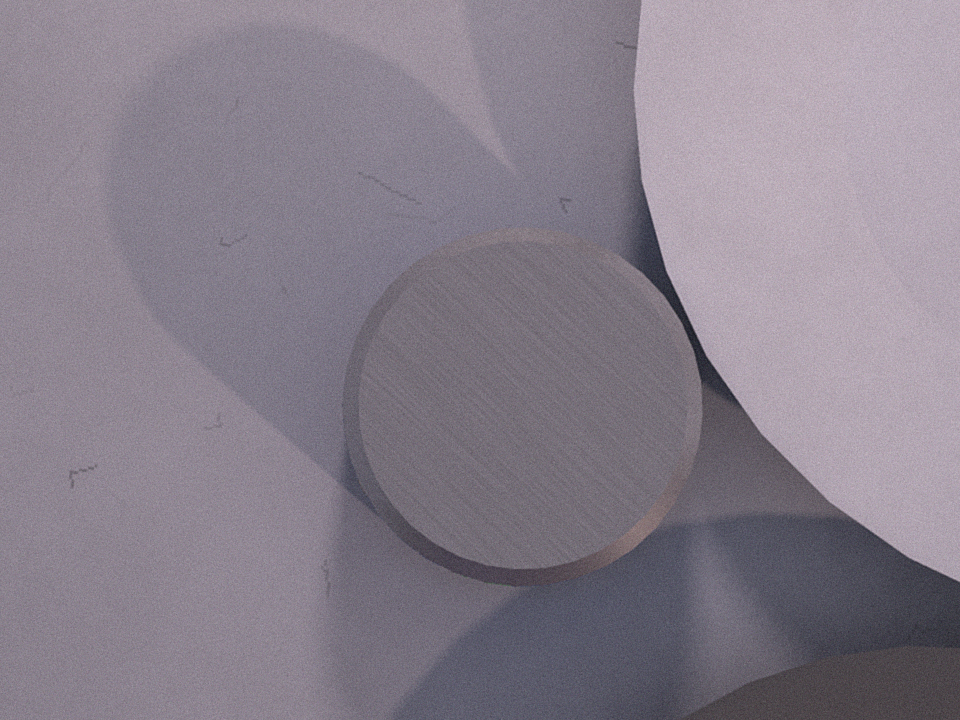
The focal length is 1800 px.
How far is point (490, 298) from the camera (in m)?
0.423
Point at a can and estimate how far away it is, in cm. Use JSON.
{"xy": [522, 407], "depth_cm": 42.1}
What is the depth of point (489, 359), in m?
0.422
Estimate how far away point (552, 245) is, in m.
0.425
